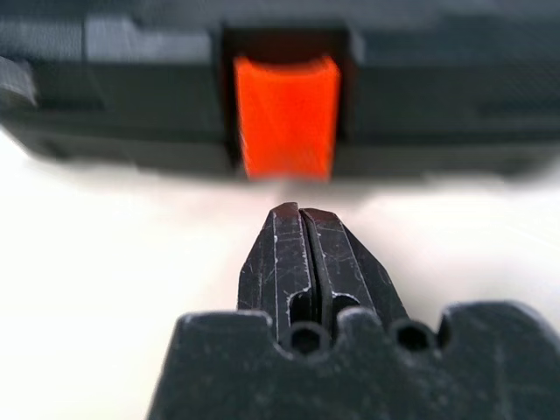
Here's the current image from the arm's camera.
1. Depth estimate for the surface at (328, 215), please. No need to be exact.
0.08 m
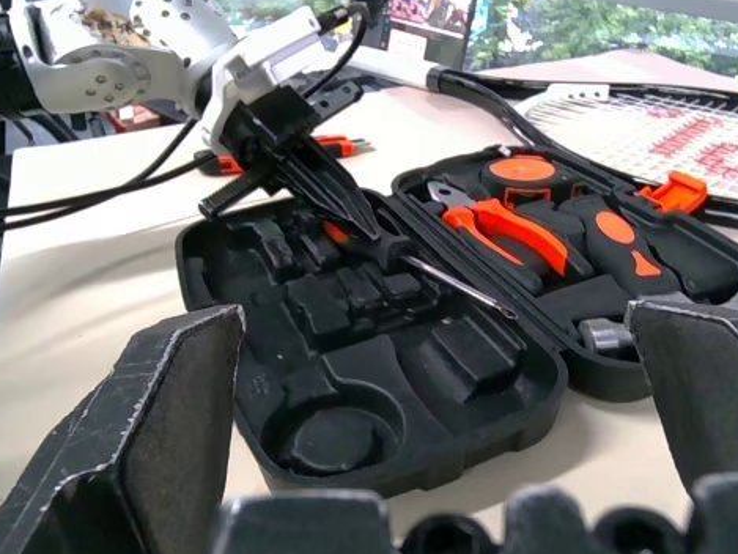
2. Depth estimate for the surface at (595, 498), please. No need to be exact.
0.24 m
